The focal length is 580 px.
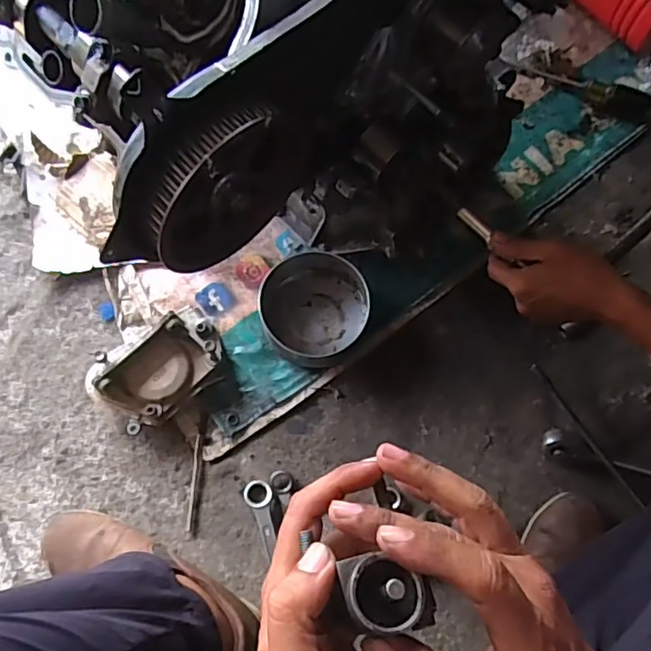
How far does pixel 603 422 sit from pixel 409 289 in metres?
0.309

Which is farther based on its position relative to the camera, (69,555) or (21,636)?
(69,555)

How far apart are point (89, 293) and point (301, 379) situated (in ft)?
1.065

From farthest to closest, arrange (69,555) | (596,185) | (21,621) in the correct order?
(596,185) > (69,555) > (21,621)

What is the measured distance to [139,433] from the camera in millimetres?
749

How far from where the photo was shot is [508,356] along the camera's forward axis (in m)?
0.782

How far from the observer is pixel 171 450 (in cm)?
74.3

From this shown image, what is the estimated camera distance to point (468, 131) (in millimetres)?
674

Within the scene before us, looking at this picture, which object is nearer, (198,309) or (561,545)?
(561,545)

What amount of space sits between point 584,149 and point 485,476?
494 millimetres

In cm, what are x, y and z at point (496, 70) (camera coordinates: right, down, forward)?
(21.2, -31.6, 73.9)

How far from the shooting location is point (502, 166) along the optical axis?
0.862 m

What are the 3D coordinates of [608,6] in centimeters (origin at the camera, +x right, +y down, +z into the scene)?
(41.0, -46.2, 87.4)

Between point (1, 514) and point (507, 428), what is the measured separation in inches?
25.87

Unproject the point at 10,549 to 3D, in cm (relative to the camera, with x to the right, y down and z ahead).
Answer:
(-39.2, 27.9, 69.5)

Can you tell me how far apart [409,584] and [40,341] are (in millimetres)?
689

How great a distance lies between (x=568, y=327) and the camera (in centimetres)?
79.5

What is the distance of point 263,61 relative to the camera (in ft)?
1.102

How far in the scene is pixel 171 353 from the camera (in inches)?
28.64

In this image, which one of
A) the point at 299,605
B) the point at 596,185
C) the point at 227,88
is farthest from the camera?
the point at 596,185

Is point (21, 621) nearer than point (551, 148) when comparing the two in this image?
Yes

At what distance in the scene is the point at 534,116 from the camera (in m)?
0.878

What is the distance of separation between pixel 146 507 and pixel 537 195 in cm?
68.4
